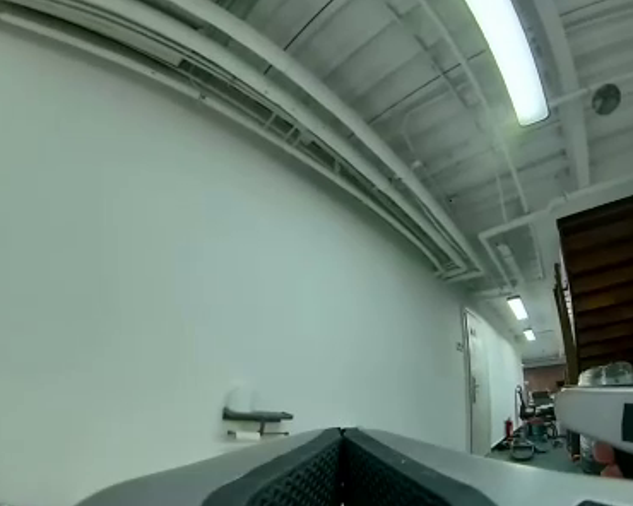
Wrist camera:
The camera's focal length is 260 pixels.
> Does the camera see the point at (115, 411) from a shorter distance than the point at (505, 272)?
yes
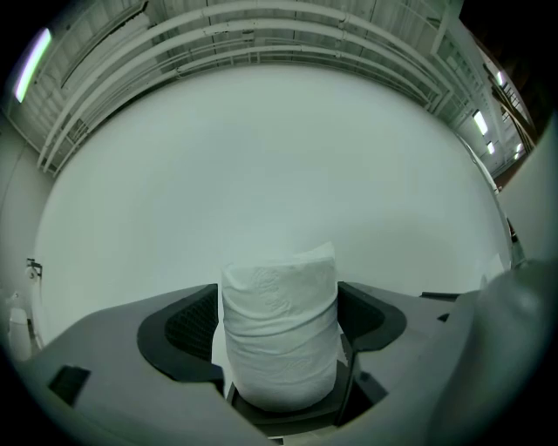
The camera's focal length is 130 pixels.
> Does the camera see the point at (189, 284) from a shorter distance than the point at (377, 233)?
yes
